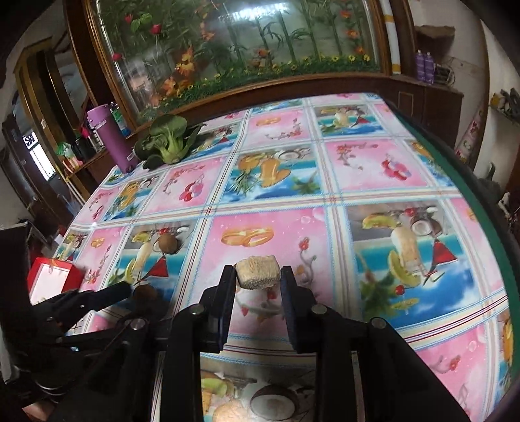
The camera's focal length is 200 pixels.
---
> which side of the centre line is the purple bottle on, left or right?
Left.
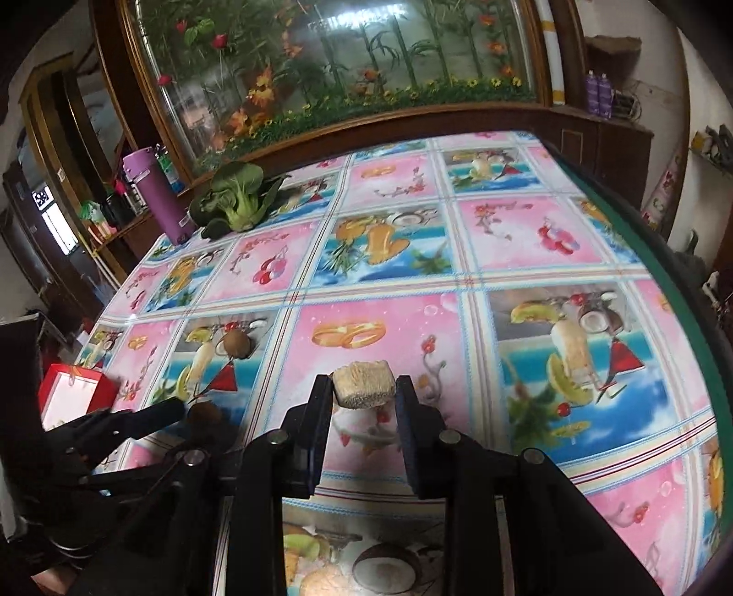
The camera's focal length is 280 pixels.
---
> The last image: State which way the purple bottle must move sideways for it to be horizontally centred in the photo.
Right.
